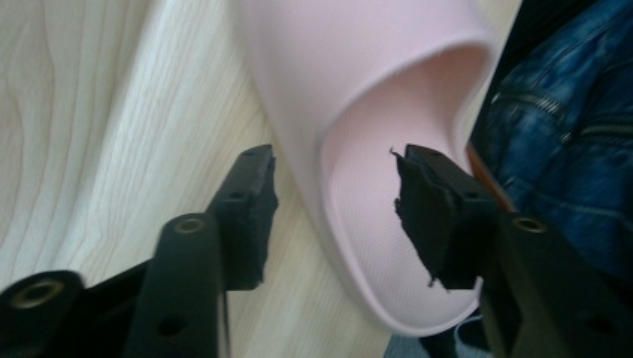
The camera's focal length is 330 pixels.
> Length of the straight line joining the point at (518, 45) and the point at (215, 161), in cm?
around 26.2 cm
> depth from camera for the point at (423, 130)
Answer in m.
around 0.201 m
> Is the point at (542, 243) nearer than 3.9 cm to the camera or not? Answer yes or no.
no
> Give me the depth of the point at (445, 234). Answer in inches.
around 3.2 in
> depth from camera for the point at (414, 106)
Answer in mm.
around 199 mm
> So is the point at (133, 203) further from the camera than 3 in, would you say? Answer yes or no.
yes
